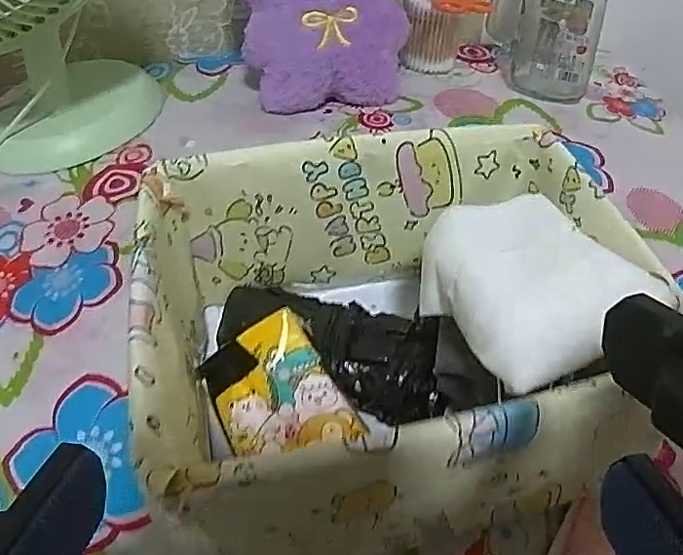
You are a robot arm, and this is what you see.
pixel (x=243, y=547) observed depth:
17 cm
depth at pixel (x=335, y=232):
29 cm
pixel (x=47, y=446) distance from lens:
26 cm
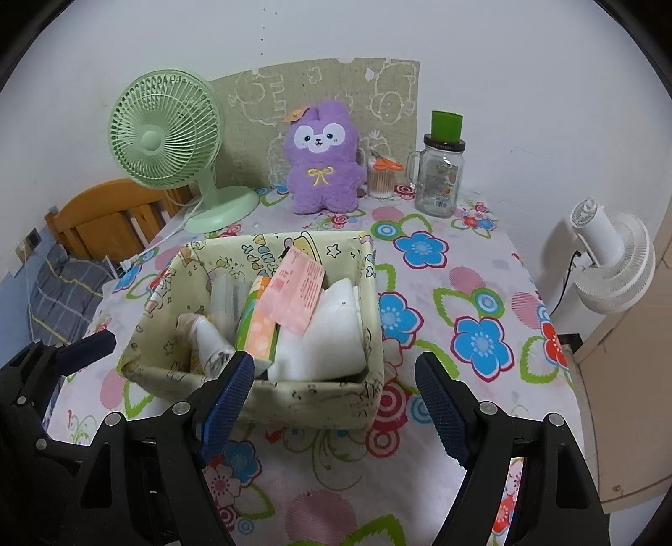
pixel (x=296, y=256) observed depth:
23 cm
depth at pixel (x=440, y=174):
37 cm
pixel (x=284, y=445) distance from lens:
19 cm
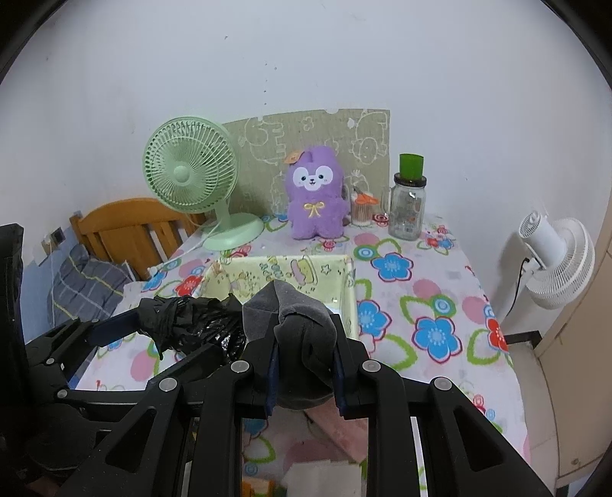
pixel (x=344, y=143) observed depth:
52 cm
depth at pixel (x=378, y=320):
33 cm
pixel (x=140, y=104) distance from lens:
49 cm
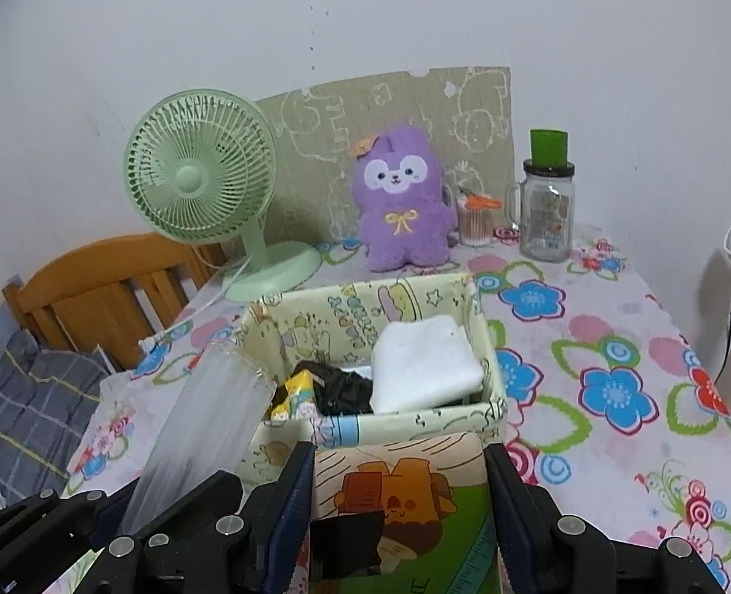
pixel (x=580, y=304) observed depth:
40 cm
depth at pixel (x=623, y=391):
28 cm
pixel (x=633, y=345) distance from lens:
33 cm
